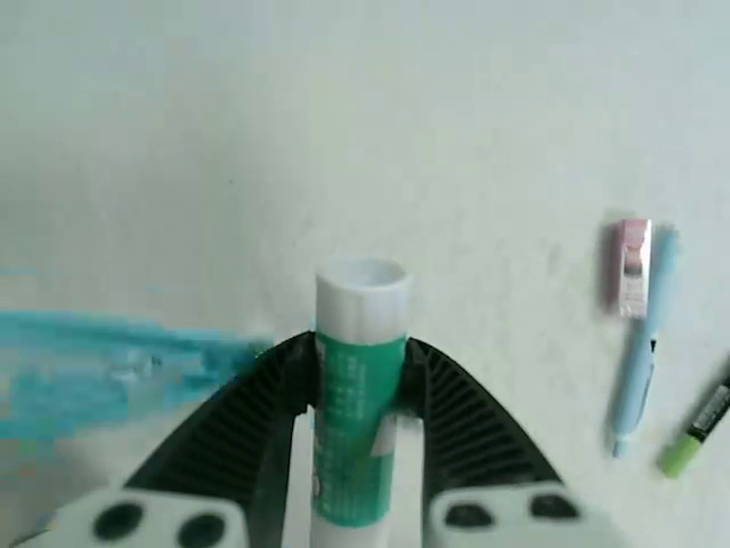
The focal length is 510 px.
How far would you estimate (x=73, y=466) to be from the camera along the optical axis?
1.053ft

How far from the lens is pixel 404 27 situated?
34.3 cm

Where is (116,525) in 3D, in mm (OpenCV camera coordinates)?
(-34, 33, 69)

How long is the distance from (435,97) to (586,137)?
9.8 centimetres

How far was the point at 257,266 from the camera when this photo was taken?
32.8 cm

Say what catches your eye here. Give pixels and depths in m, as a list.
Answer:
- green-labelled glue stick (362,304): 0.118 m
- green marker (696,438): 0.287 m
- light blue pen (643,354): 0.296 m

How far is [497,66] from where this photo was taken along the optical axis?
1.094 feet

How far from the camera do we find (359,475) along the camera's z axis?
0.132m

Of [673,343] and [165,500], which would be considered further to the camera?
[673,343]

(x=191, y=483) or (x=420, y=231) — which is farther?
(x=420, y=231)

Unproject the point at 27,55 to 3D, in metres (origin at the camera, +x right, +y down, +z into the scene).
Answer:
(-0.248, -0.156, 0.365)

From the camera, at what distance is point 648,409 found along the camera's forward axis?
29.6 centimetres

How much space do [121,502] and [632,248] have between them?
0.301 metres

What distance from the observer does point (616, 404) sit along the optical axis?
0.298m

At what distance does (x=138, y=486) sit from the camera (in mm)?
79

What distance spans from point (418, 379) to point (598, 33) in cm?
30.5

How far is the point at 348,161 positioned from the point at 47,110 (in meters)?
0.216

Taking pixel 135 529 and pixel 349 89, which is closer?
pixel 135 529
